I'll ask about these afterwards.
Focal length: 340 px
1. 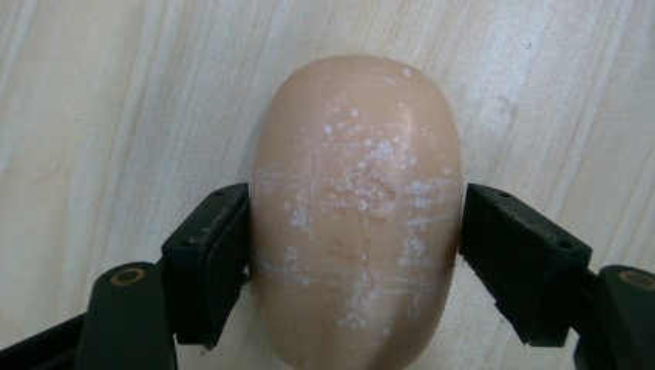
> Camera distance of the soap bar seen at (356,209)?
Maybe 2.8 in.
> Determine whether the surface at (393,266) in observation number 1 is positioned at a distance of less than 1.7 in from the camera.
no
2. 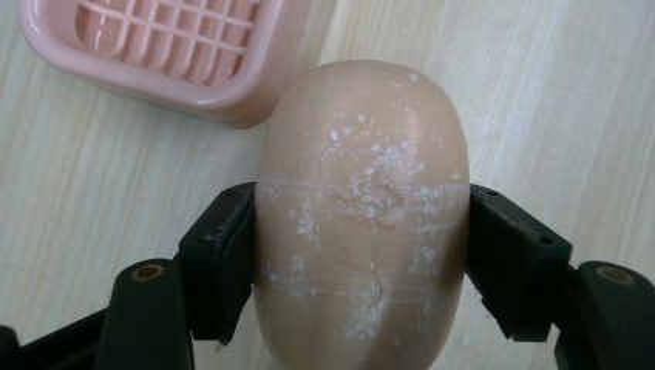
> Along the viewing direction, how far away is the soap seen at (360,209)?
Looks like 2.8 in.
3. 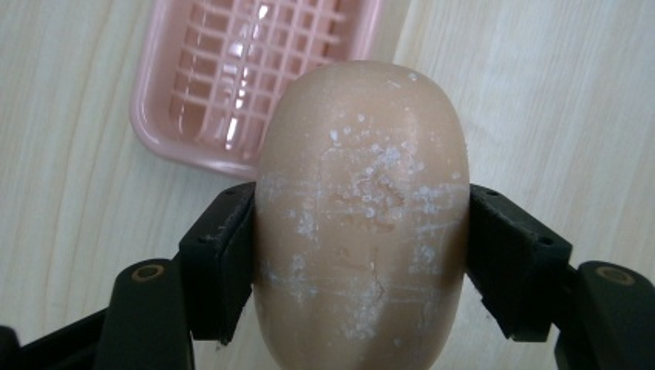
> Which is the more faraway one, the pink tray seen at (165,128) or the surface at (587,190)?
The more distant is the surface at (587,190).
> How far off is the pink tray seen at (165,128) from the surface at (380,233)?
approx 4.1 in
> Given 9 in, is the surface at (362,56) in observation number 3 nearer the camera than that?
yes
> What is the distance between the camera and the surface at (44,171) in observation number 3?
6.3 in.
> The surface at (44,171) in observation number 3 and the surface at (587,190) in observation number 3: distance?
Best guess: 10.2 in.
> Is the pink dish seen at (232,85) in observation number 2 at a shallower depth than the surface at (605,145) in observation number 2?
yes
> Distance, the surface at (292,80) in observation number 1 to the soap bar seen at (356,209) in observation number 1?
Somewhere around 1.4 in.
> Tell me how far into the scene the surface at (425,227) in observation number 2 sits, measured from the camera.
Looks like 2.9 in.
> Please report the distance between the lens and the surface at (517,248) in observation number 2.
The depth is 2.8 in.
